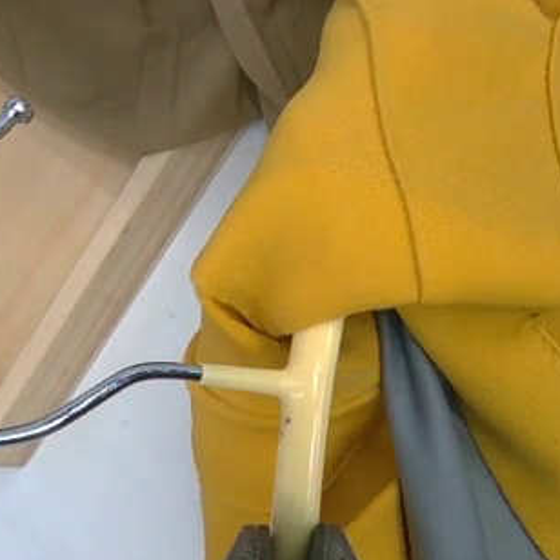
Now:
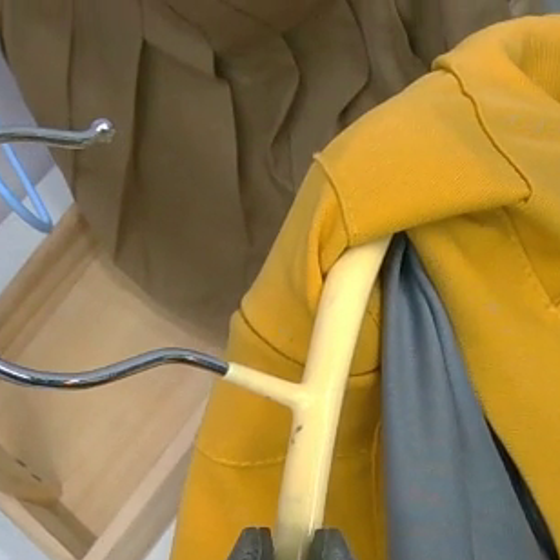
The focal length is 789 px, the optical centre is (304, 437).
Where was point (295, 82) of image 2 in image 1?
out of view
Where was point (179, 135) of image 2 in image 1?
out of view
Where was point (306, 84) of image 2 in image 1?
out of view
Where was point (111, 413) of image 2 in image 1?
out of view
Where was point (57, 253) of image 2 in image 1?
out of view
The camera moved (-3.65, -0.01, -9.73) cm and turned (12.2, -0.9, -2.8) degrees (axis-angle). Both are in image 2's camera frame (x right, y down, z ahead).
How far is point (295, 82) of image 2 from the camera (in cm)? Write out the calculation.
In image 1: out of view, so can't triangulate
Depth by eye ~ 55.5 cm
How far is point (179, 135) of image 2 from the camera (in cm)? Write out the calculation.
In image 1: out of view, so can't triangulate
Depth by eye ~ 57.4 cm
